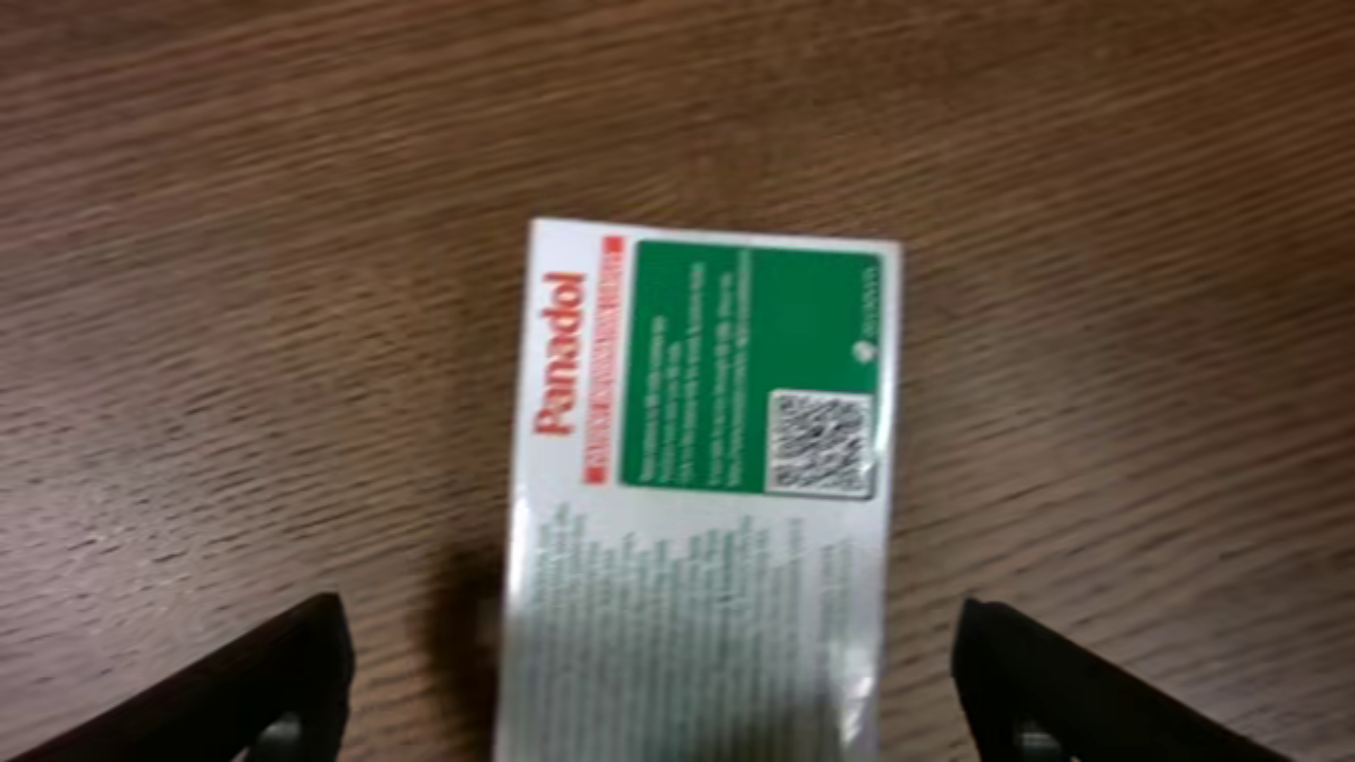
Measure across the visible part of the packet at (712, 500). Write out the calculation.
True size: about 5.0 cm
Endpoints: (512, 489), (889, 511)
Size in pixels = sqrt((889 - 512)^2 + (511 - 489)^2) = 378 px
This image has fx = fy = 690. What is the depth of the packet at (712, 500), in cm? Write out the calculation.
Distance from the camera = focal length * true size / size in pixels = 690 * 5.0 / 378 = 9.1 cm
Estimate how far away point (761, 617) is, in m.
0.089
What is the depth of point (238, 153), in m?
0.120
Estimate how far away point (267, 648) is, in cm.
7.4
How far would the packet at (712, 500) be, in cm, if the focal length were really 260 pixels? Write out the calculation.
Distance from the camera = focal length * true size / size in pixels = 260 * 5.0 / 378 = 3.4 cm
